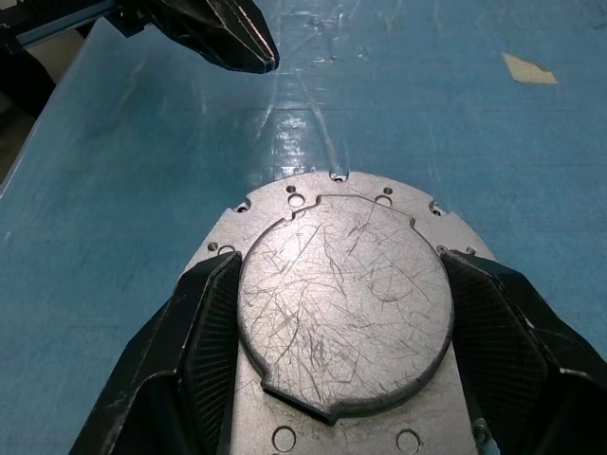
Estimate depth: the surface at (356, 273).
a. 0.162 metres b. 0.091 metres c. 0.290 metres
b
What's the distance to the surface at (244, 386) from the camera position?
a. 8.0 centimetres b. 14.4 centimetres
a
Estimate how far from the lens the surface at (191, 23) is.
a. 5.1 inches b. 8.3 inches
a
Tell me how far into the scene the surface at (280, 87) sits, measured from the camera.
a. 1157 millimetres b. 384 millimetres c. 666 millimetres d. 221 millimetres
d
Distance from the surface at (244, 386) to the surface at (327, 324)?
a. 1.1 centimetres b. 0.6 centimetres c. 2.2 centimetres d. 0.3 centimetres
c
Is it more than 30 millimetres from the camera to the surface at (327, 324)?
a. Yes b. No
a
